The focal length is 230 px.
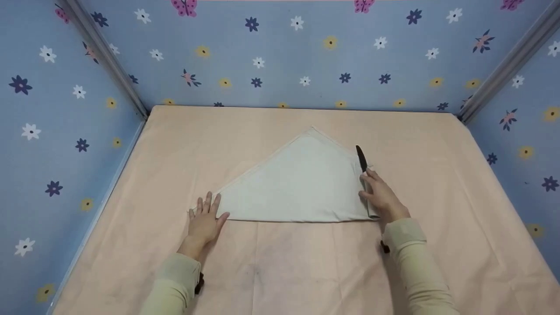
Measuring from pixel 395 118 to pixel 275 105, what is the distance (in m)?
0.441

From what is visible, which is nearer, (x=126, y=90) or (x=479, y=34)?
(x=479, y=34)

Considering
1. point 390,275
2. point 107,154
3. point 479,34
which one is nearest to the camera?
point 390,275

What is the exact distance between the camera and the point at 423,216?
63.1cm

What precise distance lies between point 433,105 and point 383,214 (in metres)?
0.513

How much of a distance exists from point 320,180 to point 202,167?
36.0cm

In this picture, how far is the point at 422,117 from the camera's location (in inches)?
33.16

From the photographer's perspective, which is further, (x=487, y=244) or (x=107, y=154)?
(x=107, y=154)

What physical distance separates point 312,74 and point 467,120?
2.016 feet

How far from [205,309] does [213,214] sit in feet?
0.689

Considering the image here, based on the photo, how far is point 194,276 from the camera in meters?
0.456

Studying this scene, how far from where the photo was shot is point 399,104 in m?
0.846

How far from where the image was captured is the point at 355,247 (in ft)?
1.889

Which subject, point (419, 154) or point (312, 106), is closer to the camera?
point (419, 154)

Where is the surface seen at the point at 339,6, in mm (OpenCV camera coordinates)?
(140, -405, 603)

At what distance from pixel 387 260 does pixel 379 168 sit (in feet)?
0.898

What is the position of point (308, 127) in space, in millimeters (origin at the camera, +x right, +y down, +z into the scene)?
(75, -116, 802)

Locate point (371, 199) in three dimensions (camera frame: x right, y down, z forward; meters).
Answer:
(0.221, 0.103, 0.601)

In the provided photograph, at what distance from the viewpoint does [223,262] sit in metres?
0.553

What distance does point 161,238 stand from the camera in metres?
0.585

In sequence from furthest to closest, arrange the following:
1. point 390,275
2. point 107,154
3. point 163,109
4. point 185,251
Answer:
point 163,109 → point 107,154 → point 390,275 → point 185,251

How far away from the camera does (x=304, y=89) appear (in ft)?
2.625

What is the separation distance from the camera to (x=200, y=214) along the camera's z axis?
597 mm
